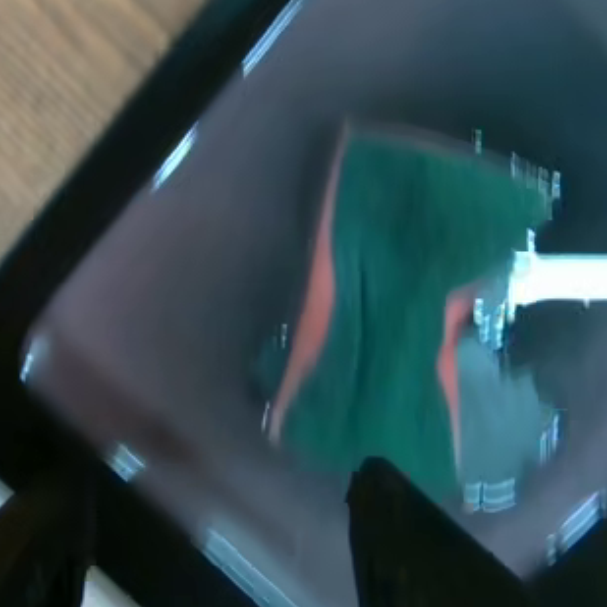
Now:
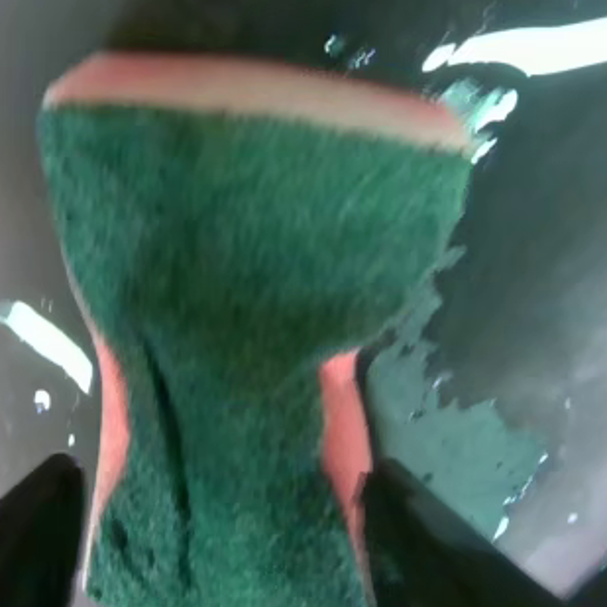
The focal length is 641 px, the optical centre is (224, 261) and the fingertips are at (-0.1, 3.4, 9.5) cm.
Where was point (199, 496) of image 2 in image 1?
[377, 359]
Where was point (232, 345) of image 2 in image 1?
[422, 264]
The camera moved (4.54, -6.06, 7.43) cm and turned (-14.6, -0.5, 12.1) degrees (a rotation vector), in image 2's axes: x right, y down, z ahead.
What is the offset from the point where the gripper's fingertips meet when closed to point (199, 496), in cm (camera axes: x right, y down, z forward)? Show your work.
Match in image 1: (377, 359)
Lens distortion: small
Corrected for the turn = (377, 359) rotated by (14.6, 0.5, -12.1) degrees = (383, 161)
Shift in y = 161 − 496 = -335 px
Pixels from centre = 161 − 261 = -100 px
Depth = (focal length × move down − pixels from centre × move ahead) ÷ shift = (641 × (-6.06) − (-100) × 7.43) ÷ (-335) = (-3884.46 − (-743)) ÷ (-335) = -3141.46 ÷ (-335) = 9.4 cm
Right of the camera = (x − centre x) × depth ÷ focal length = (199 − 224) × 9.4 ÷ 641 = -0.4 cm
Down from the camera = (y − centre y) × depth ÷ focal length = (496 − 261) × 9.4 ÷ 641 = 3.4 cm
Offset = (right, down, depth) − fingertips = (-0.4, 3.4, 9.4) − (-0.1, 3.4, 9.5) = (-0.3, 0.0, -0.1) cm
Between the fingers? yes
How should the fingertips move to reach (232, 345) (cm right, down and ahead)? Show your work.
Match in image 1: (422, 264)
Lens distortion: small
Corrected for the turn = (422, 264) rotated by (14.6, 0.5, -12.1) degrees = (415, 53)
Shift in y = 53 − 345 = -292 px
Pixels from centre = 53 − 261 = -208 px
Depth = (focal length × move down − pixels from centre × move ahead) ÷ shift = (641 × (-6.06) − (-208) × 7.43) ÷ (-292) = (-3884.46 − (-1545.44)) ÷ (-292) = -2339.02 ÷ (-292) = 8.0 cm
Right of the camera = (x − centre x) × depth ÷ focal length = (232 − 224) × 8.0 ÷ 641 = 0.1 cm
Down from the camera = (y − centre y) × depth ÷ focal length = (345 − 261) × 8.0 ÷ 641 = 1.0 cm
Offset = (right, down, depth) − fingertips = (0.1, 1.0, 8.0) − (-0.1, 3.4, 9.5) = (0.2, -2.4, -1.5) cm
Between the fingers? no
